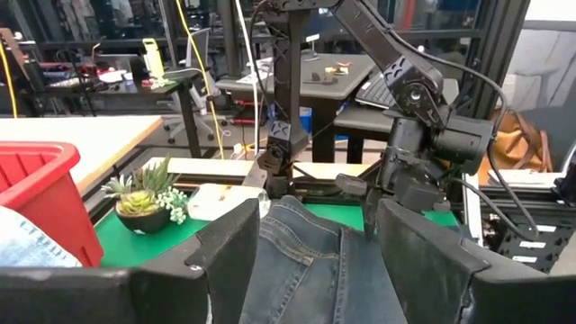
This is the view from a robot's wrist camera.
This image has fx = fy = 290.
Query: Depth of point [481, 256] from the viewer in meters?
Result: About 0.06 meters
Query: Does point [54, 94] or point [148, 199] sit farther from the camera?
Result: Point [54, 94]
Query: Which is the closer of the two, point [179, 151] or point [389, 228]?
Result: Point [389, 228]
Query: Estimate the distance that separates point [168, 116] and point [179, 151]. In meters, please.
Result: About 0.46 meters
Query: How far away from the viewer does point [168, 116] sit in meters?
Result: About 2.58 meters
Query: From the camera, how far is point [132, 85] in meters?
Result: About 1.73 meters
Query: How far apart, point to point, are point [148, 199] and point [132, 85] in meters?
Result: About 1.48 meters
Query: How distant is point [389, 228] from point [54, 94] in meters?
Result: About 2.14 meters
